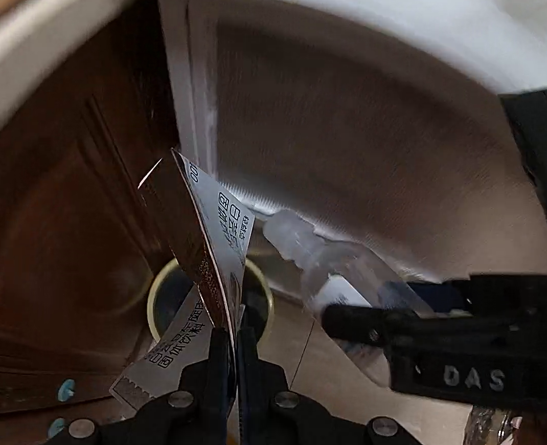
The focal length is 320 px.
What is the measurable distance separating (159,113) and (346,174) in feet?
0.776

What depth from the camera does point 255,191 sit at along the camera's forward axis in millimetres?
428

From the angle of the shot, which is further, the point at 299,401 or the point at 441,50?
the point at 441,50

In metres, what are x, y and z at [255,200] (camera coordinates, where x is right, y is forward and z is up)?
(-0.024, 0.440, 0.030)

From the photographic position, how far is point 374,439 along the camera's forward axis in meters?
0.060

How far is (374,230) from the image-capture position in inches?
15.87

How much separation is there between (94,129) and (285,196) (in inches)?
9.78

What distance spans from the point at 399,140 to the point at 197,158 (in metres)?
0.239

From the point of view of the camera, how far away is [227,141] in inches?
14.05

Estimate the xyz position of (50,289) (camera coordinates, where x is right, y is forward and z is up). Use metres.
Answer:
(-0.223, 0.255, -0.063)

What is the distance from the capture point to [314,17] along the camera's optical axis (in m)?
0.162

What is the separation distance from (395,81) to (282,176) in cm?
20.1

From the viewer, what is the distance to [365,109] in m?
0.248

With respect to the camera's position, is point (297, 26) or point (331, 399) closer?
point (297, 26)

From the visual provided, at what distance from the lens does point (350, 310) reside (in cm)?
14.8

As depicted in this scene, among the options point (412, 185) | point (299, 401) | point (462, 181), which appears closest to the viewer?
point (299, 401)

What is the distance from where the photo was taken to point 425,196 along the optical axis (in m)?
0.308
